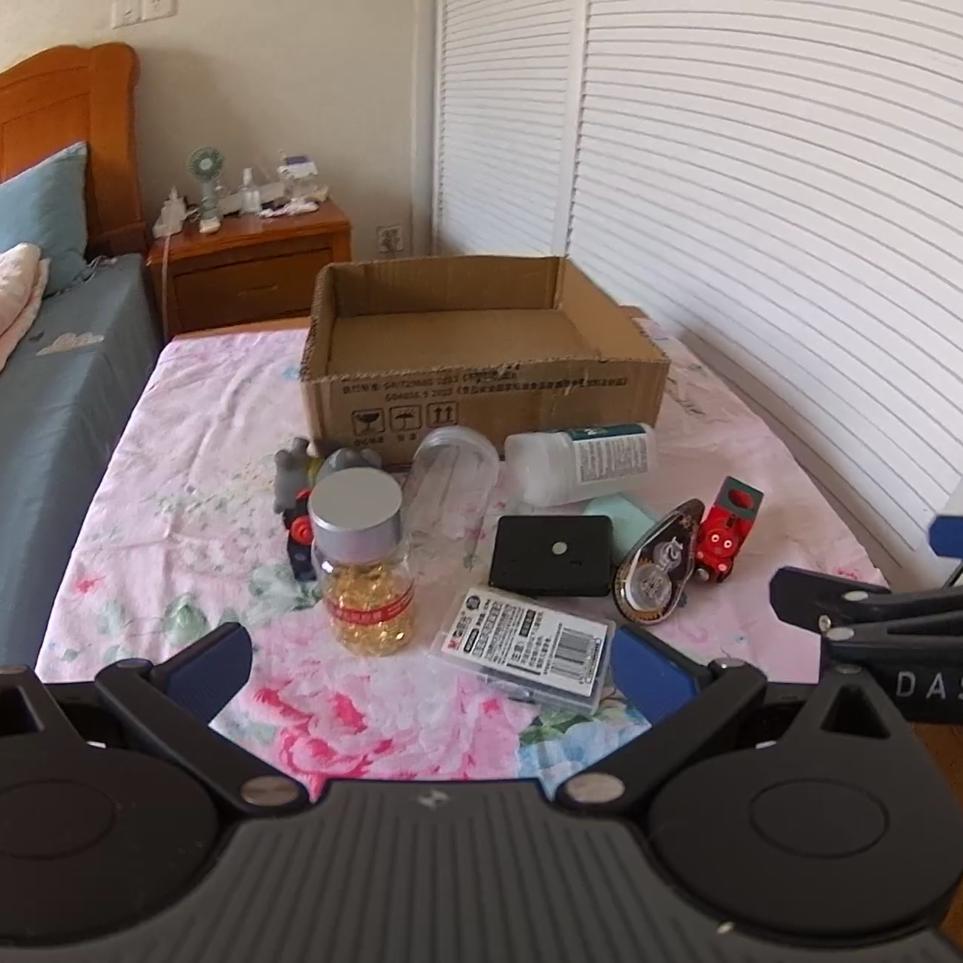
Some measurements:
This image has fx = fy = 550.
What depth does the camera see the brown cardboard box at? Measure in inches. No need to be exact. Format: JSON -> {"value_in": 20}
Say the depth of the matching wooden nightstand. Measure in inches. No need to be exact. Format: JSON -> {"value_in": 45}
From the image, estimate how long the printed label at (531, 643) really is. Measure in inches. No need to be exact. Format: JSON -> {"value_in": 3}
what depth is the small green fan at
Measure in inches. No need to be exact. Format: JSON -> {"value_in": 44}
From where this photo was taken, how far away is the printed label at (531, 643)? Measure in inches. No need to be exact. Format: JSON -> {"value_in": 11}
